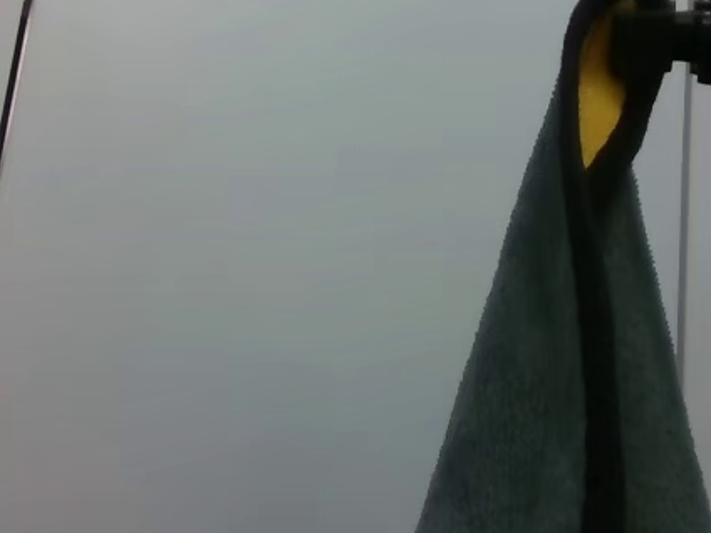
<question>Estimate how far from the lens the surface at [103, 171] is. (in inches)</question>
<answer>18.9 in</answer>
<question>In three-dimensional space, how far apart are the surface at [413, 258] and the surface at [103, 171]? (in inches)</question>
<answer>6.6 in</answer>
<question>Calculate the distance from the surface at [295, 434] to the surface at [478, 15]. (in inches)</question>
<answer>10.2 in</answer>
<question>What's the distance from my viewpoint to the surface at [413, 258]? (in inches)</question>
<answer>21.4 in</answer>
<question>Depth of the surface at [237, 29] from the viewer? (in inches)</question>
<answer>20.4 in</answer>
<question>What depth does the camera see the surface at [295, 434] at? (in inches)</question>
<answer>19.7 in</answer>
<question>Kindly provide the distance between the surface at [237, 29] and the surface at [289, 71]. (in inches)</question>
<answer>1.3 in</answer>
